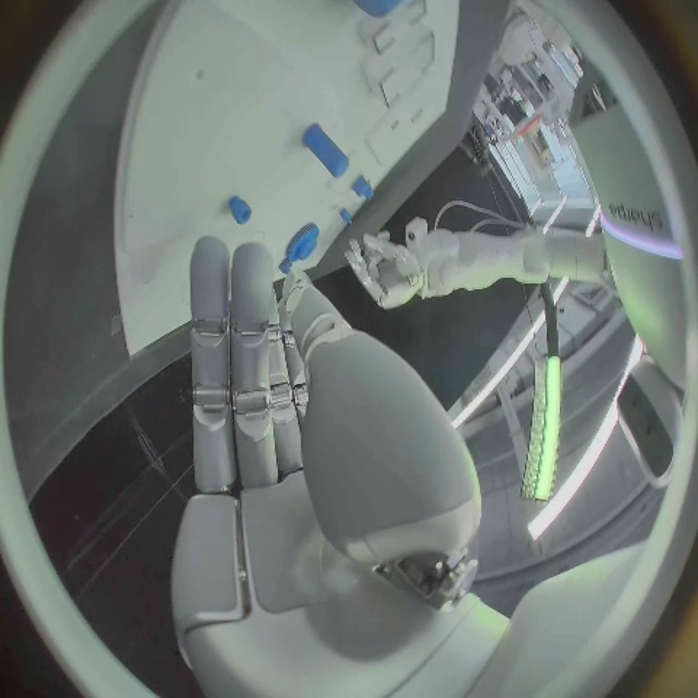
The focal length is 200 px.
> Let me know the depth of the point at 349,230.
16.9 inches
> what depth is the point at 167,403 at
21.9 inches
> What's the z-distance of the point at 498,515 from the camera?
66.2 inches
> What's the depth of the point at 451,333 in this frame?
39.3 inches
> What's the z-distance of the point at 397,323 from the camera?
41.6 inches
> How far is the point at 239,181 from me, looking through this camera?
4.5 inches
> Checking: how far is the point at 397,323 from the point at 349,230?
27.6 inches
